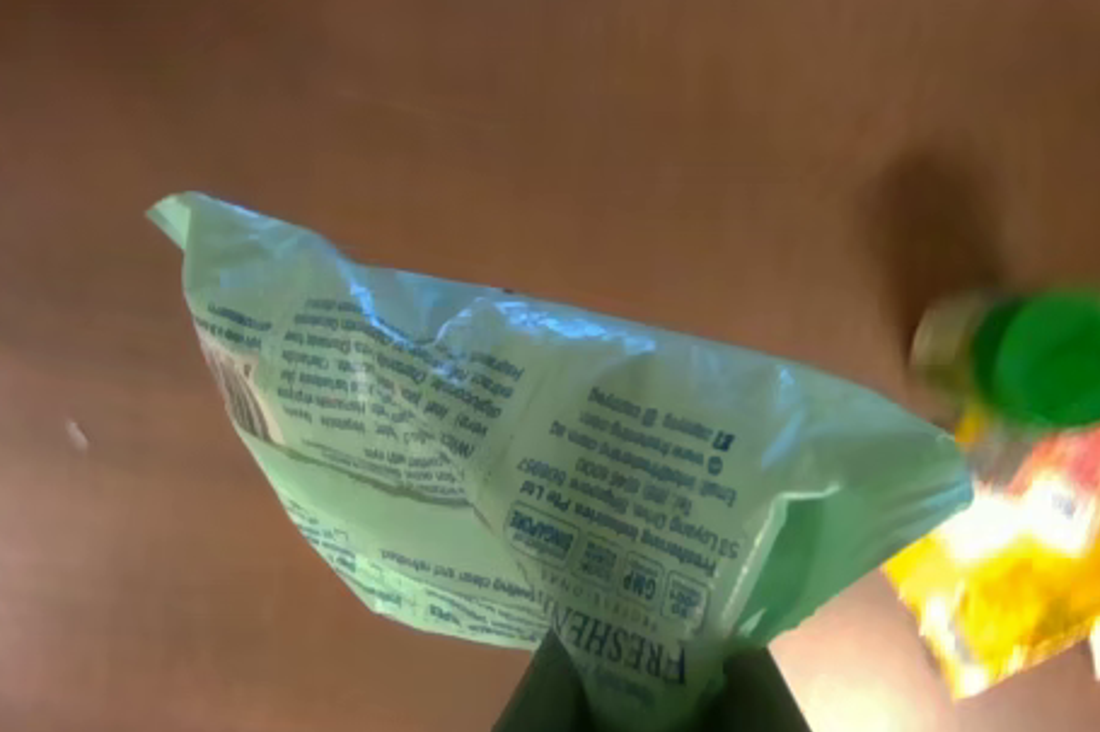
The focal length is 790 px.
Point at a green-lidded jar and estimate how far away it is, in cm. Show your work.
Position in the image: (1035, 351)
Edges: (1025, 295), (1025, 426)
Size in the image = 426 - 295 = 131 px
True size ~ 5.6 cm
Depth = focal length * true size / size in the image = 790 * 5.6 / 131 = 33.8 cm
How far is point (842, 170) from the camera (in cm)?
40.5
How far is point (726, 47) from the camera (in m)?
0.393
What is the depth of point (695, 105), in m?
0.393
